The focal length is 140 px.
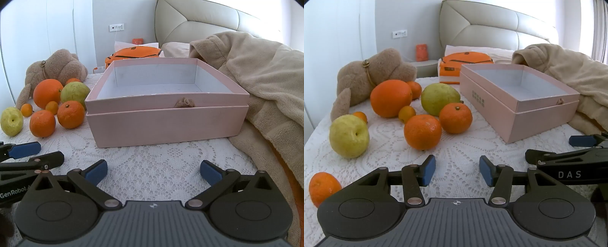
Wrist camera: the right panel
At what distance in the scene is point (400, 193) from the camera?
0.122 meters

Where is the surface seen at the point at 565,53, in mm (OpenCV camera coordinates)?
(303, -202, 269)

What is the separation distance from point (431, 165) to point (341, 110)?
0.772 ft

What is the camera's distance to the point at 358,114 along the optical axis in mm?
205

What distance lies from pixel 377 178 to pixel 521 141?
0.621 feet

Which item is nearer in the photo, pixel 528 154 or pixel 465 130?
pixel 528 154

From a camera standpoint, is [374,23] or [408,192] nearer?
[408,192]

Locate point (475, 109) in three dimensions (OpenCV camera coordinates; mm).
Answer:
(36, -32, 270)

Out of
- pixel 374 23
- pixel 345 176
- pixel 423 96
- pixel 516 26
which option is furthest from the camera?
pixel 516 26

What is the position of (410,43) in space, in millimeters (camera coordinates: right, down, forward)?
(-512, -912, 1337)

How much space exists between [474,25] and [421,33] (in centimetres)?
57.2

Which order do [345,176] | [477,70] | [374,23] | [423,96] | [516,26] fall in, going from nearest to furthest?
1. [345,176]
2. [423,96]
3. [477,70]
4. [374,23]
5. [516,26]

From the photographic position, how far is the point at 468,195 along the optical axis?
0.426ft

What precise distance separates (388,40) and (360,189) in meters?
1.692

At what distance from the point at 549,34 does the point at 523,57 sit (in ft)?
6.548

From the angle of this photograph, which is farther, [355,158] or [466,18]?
[466,18]

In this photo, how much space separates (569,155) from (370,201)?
154 millimetres

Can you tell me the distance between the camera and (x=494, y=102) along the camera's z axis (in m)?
0.201

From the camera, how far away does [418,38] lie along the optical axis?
52.17 inches

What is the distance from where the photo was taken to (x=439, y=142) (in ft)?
0.636

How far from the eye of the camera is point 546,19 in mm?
1358

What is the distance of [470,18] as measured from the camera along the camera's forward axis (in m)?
1.172

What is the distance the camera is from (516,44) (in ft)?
4.673
